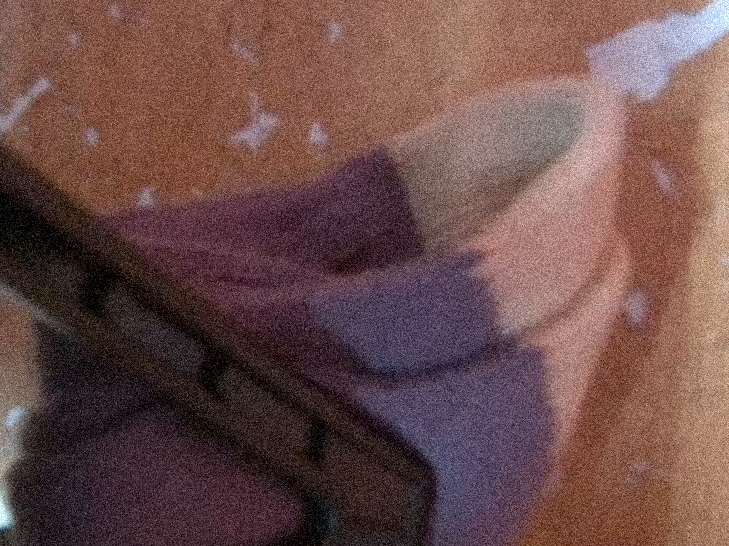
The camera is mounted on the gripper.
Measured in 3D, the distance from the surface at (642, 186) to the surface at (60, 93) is 9.6 cm.
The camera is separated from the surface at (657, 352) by 10.1 cm.
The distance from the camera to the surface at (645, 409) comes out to 10.2 cm.
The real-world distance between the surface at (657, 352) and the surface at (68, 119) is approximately 10.1 cm.
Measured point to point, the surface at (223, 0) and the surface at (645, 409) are 8.7 cm apart.
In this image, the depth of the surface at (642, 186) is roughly 10.1 cm.
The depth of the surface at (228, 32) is 11.0 cm.
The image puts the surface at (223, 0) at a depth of 11.0 cm.
